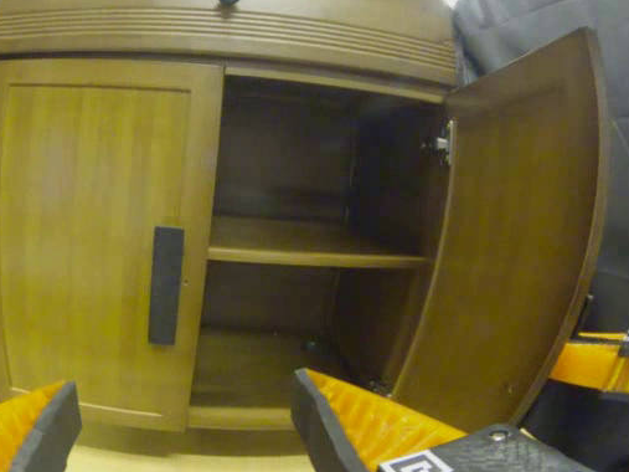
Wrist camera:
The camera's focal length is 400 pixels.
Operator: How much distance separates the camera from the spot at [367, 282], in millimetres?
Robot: Roughly 713 mm from the viewpoint.
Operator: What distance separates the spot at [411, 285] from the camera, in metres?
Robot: 0.550 m from the camera.
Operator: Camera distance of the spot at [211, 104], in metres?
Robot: Its depth is about 0.394 m.
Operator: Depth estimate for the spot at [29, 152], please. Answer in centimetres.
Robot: 34.9 cm.
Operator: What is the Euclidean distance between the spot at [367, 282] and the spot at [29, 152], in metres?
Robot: The distance is about 0.585 m.
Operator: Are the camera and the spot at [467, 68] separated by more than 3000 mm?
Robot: No.
